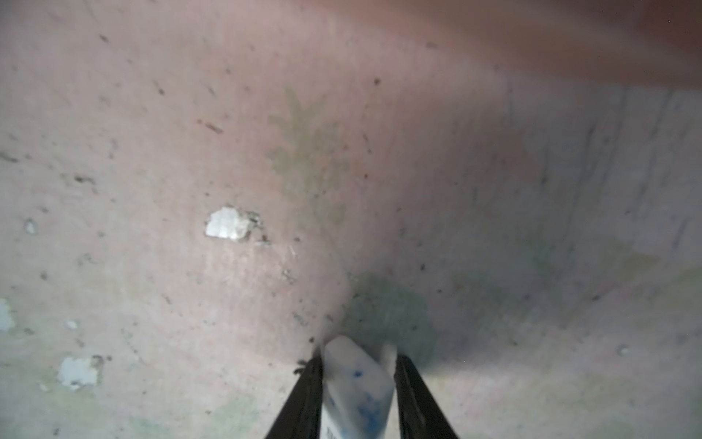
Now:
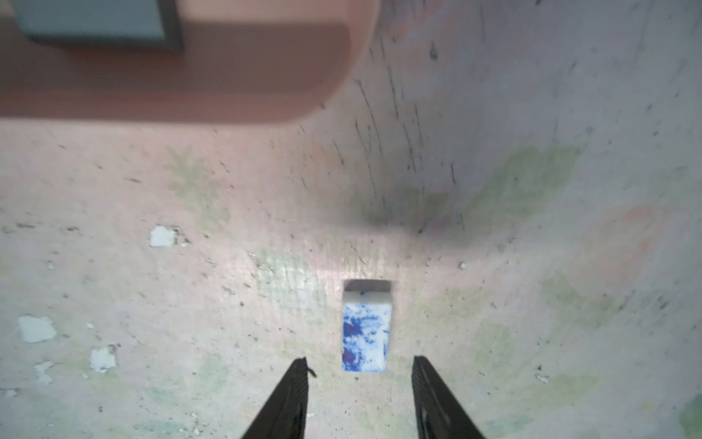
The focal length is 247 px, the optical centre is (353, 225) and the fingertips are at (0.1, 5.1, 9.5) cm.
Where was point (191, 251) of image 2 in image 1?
[265, 255]
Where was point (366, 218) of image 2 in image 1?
[536, 265]
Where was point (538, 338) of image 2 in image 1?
out of view
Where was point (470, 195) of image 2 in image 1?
[684, 267]
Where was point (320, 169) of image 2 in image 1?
[507, 183]
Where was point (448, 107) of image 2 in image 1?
out of view
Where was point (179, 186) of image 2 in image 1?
[283, 156]
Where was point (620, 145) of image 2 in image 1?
out of view
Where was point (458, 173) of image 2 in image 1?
[686, 235]
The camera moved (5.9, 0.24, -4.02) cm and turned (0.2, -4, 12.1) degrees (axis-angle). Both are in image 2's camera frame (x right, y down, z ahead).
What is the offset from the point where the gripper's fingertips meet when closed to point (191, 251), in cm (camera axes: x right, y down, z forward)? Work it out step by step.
Same point in image 1: (265, 255)
Lens distortion: small
With the camera's turn undone = (265, 255) rotated by (-0.2, 4, -12.1) degrees = (292, 271)
Parallax in x = 292 − 191 = 101 px
Pixels from centre = 292 − 353 = -61 px
Depth = (focal length × move right − pixels from centre × move ahead) / parallax = (247 × 5.9 − (-61) × (-4.02)) / 101 = (1457.3 − 245.22) / 101 = 1212.08 / 101 = 12.0 cm
Right of the camera = (x − centre x) × depth / focal length = (191 − 353) × 12.0 / 247 = -7.9 cm
Down from the camera = (y − centre y) × depth / focal length = (251 − 225) × 12.0 / 247 = 1.3 cm
Offset = (right, down, depth) − fingertips = (-7.9, 1.3, 12.0) − (0.1, 5.1, 9.5) = (-8.0, -3.8, 2.5) cm
Between the fingers? no
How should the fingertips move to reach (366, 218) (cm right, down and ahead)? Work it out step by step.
Same point in image 1: (536, 265)
Lens distortion: small
With the camera's turn undone = (536, 265) rotated by (-0.2, 4, -12.1) degrees = (569, 225)
Parallax in x = 569 − 366 = 203 px
Pixels from centre = 569 − 353 = 216 px
Depth = (focal length × move right − pixels from centre × move ahead) / parallax = (247 × 5.9 − 216 × (-4.02)) / 203 = (1457.3 − (-868.32)) / 203 = 2325.62 / 203 = 11.5 cm
Right of the camera = (x − centre x) × depth / focal length = (366 − 353) × 11.5 / 247 = 0.6 cm
Down from the camera = (y − centre y) × depth / focal length = (218 − 225) × 11.5 / 247 = -0.3 cm
Offset = (right, down, depth) − fingertips = (0.6, -0.3, 11.5) − (0.1, 5.1, 9.5) = (0.5, -5.4, 2.0) cm
Between the fingers? no
